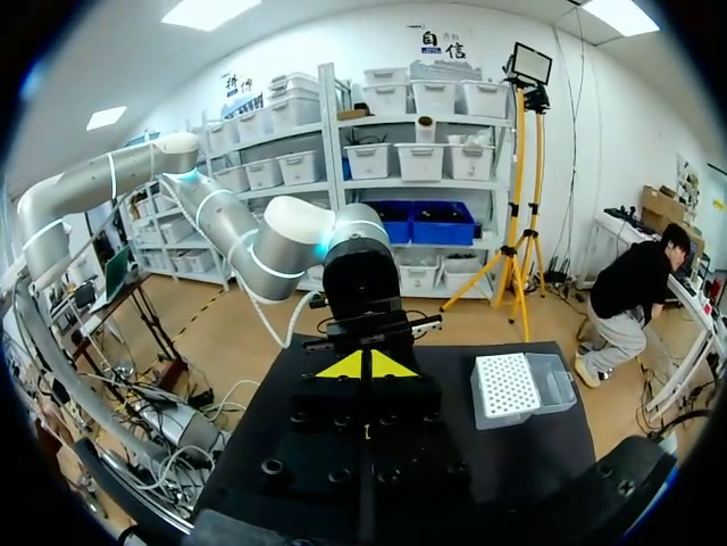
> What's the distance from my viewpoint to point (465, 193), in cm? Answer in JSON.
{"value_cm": 186.7}
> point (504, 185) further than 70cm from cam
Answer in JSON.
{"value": true}
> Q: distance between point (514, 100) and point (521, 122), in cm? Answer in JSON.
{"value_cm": 15.7}
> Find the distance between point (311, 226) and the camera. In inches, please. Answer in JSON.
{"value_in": 13.2}
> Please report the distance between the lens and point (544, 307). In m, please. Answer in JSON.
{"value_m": 1.613}
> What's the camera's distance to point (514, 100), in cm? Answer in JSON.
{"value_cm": 97.1}
